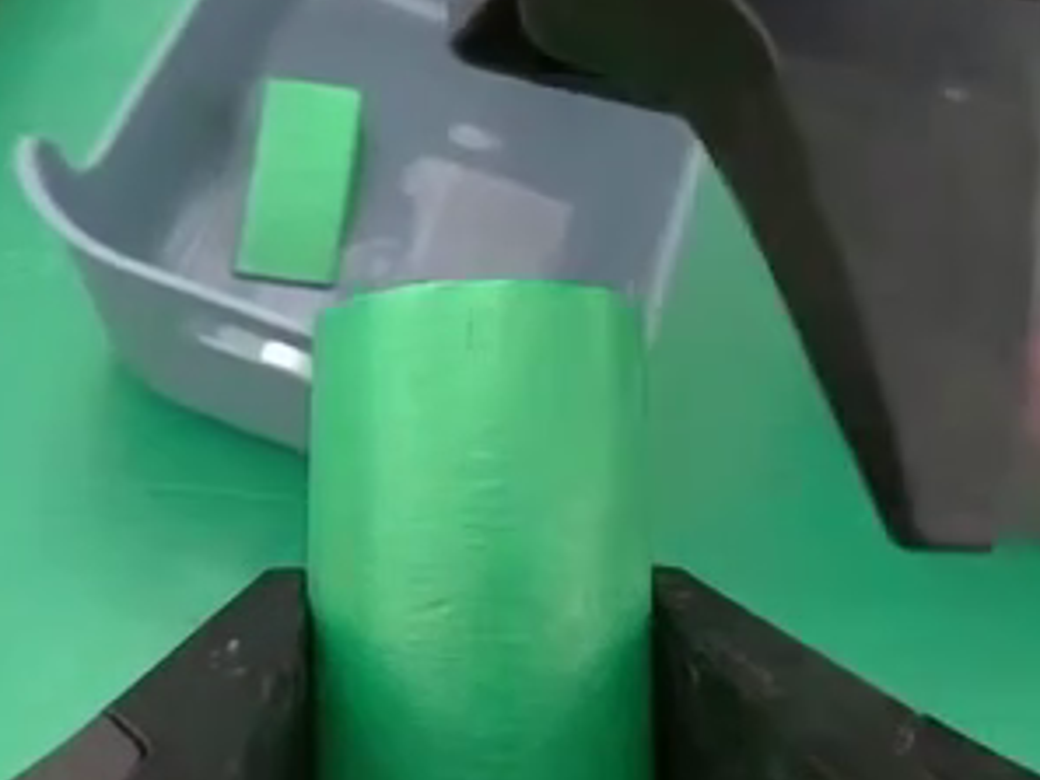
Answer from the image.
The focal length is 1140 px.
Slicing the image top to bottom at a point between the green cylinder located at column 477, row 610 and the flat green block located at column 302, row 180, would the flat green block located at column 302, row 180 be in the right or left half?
Left

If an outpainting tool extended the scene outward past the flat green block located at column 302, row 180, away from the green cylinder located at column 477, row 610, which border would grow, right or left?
Left

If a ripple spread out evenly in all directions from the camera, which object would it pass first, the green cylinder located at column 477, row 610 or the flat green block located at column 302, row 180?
The green cylinder

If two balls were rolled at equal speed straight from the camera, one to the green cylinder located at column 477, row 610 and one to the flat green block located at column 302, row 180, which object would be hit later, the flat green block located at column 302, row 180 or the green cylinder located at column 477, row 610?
The flat green block

